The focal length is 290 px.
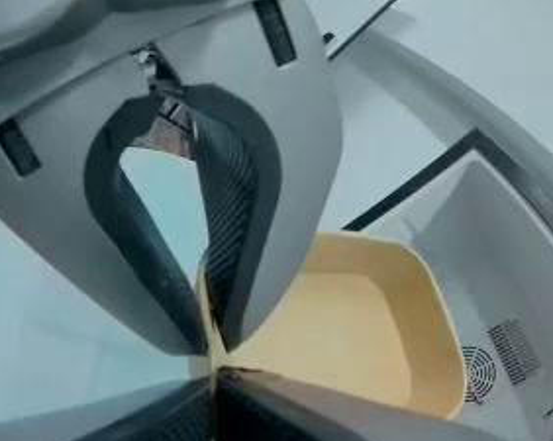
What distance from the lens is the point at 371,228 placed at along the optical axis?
370 mm

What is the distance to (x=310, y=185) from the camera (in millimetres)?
106

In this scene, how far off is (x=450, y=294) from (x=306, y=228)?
0.448 meters

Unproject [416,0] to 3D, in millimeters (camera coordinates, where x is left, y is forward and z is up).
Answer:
(-625, 1062, 906)

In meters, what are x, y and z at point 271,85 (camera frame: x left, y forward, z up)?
(0.001, 0.087, 0.041)

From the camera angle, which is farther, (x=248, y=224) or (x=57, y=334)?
(x=57, y=334)

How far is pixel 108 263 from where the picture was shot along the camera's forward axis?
0.288 feet

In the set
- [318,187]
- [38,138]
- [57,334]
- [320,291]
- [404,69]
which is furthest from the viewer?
[404,69]

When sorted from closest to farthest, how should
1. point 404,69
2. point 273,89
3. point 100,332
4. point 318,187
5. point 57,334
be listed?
1. point 273,89
2. point 318,187
3. point 57,334
4. point 100,332
5. point 404,69

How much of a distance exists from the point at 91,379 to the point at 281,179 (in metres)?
0.342

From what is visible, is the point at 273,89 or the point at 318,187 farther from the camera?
the point at 318,187

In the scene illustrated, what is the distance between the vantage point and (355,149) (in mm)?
1212

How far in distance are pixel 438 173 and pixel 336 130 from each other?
0.939 feet

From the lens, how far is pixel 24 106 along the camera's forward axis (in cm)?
5.6

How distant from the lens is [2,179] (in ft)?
0.201

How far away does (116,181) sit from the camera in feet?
0.286

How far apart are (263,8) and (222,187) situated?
0.064 metres

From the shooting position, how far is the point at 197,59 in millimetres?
74

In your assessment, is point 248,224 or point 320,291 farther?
point 320,291

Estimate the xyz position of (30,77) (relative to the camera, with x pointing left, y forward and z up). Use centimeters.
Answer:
(6.0, 5.4, 3.7)

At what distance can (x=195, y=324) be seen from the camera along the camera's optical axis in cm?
11.0

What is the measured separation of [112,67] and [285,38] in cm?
5.2

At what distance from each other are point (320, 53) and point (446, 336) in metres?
0.206
